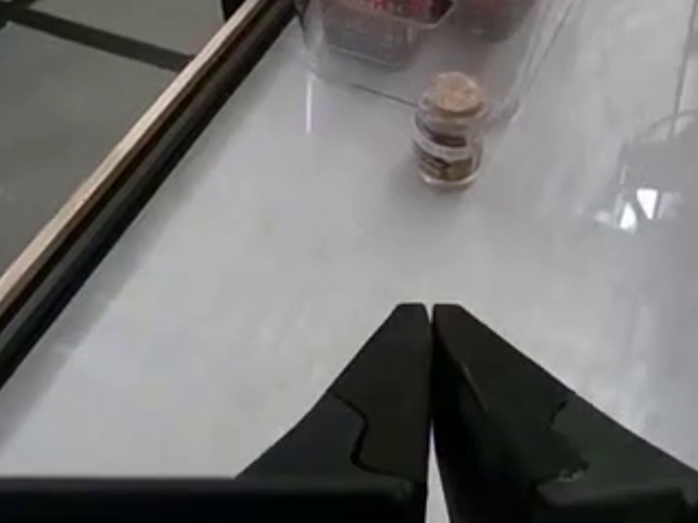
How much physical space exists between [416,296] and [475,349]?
0.286 meters

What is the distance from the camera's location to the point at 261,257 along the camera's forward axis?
38.9cm

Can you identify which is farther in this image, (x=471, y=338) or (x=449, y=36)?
(x=449, y=36)

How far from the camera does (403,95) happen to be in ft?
1.500

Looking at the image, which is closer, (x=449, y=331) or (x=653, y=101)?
(x=449, y=331)

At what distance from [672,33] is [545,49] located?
0.097 meters

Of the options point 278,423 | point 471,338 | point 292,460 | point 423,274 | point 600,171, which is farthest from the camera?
point 600,171

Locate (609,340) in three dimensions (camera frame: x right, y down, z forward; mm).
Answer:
(131, 39, 354)

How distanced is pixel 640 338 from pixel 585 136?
14.3 cm

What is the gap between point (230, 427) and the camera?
33.4cm

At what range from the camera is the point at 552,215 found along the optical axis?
40.1cm

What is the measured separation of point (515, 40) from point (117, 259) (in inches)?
10.13

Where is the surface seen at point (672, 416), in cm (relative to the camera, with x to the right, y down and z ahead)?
(15.1, 7.2, 33.0)

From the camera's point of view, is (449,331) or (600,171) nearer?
(449,331)

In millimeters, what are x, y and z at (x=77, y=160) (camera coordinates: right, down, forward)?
(-611, -228, 1603)

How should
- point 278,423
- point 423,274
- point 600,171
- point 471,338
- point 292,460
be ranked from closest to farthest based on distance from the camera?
point 292,460, point 471,338, point 278,423, point 423,274, point 600,171

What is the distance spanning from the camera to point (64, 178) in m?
1.573

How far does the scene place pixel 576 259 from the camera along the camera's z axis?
1.256 feet

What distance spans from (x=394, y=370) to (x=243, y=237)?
0.324 m

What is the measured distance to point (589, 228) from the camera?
0.395m

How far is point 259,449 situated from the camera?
0.329 m

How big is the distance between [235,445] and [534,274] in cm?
17.6

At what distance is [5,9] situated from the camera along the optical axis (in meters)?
1.944
